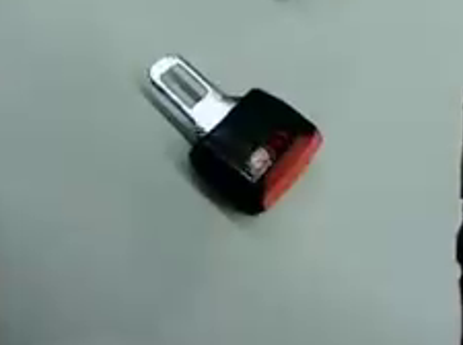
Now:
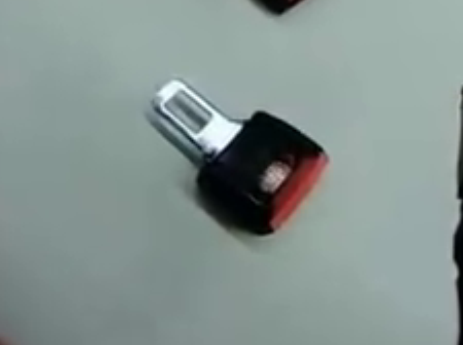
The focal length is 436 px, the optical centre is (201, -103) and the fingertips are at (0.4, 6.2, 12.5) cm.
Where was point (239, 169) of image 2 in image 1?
[233, 146]
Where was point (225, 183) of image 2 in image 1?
[218, 159]
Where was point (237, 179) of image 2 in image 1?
[231, 155]
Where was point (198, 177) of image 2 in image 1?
[191, 154]
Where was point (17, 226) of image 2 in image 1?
[11, 204]
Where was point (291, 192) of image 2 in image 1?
[284, 170]
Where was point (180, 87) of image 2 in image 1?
[176, 61]
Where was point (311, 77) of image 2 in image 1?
[309, 57]
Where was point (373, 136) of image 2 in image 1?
[370, 117]
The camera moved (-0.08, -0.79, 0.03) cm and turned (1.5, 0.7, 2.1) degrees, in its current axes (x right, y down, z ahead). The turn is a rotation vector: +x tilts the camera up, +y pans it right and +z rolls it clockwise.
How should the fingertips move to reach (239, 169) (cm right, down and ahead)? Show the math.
In image 1: (233, 146)
Lens distortion: too large to triangulate
Depth ≈ 16.1 cm
Right of the camera ≈ 1.6 cm
Down from the camera ≈ 11.8 cm
Offset = (right, down, depth) - fingertips = (1.6, 11.8, 16.1) - (0.4, 6.2, 12.5) = (1.2, 5.6, 3.6) cm
If I closed now, would that point be between the fingertips? no
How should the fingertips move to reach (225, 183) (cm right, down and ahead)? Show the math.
In image 1: (218, 159)
Lens distortion: too large to triangulate
Depth ≈ 15.7 cm
Right of the camera ≈ 1.0 cm
Down from the camera ≈ 12.3 cm
Offset = (right, down, depth) - fingertips = (1.0, 12.3, 15.7) - (0.4, 6.2, 12.5) = (0.6, 6.1, 3.2) cm
If I closed now, would that point be between the fingertips? no
